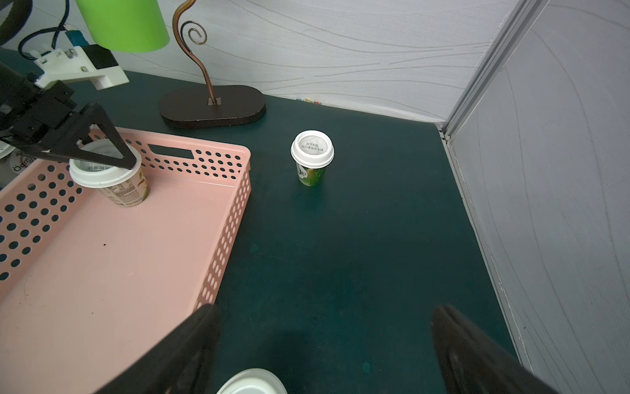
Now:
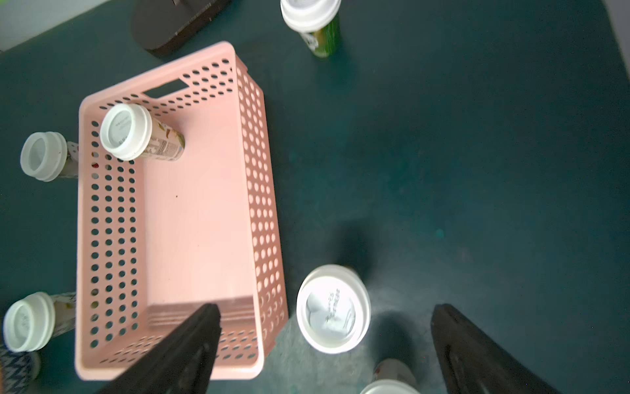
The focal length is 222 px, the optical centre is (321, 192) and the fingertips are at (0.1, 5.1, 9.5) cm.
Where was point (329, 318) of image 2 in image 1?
out of view
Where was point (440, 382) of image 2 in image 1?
out of view
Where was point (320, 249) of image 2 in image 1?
[245, 356]
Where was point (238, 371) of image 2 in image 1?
out of view
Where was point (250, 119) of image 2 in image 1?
[235, 204]
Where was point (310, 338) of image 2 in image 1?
out of view
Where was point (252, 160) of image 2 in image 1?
[222, 239]
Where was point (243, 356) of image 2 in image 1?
out of view
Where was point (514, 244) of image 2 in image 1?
out of view
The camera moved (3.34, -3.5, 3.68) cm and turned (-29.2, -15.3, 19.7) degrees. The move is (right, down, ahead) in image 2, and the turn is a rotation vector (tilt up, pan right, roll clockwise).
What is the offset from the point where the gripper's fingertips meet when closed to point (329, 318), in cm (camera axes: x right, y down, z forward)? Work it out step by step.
Same point in image 1: out of view, so can't triangulate
Estimated depth ≈ 20.3 cm
Right of the camera ≈ 0.8 cm
Down from the camera ≈ 10.8 cm
From the fingertips = (right, down, depth) - fingertips = (0.8, 10.8, 20.3) - (0.1, 5.1, 9.5) = (0.7, 5.7, 10.8) cm
Is that point where the fingertips would close? no
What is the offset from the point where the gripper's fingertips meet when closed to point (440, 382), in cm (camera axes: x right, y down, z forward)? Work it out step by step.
Same point in image 1: out of view, so can't triangulate
Estimated depth ≈ 24.0 cm
Right of the camera ≈ 12.9 cm
Down from the camera ≈ 19.3 cm
From the fingertips = (right, down, depth) - fingertips = (12.9, 19.3, 24.0) - (0.1, 5.1, 9.5) = (12.8, 14.2, 14.5) cm
Is that point where the fingertips would close? no
